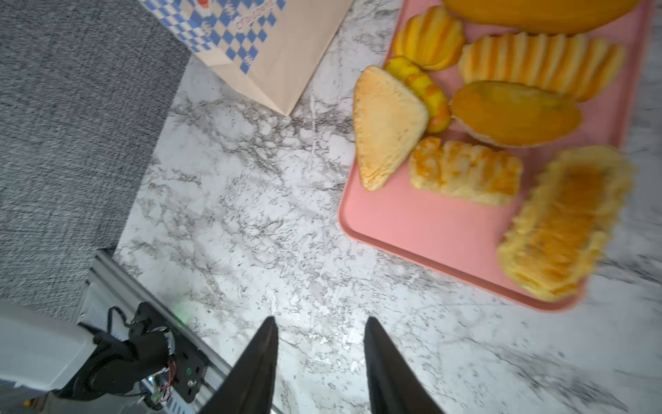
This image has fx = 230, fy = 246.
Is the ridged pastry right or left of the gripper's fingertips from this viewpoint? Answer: right
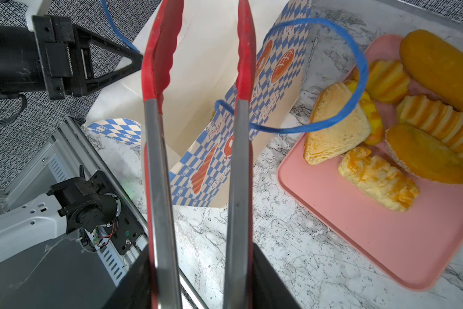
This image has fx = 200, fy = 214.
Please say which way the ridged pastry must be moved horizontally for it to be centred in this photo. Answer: left
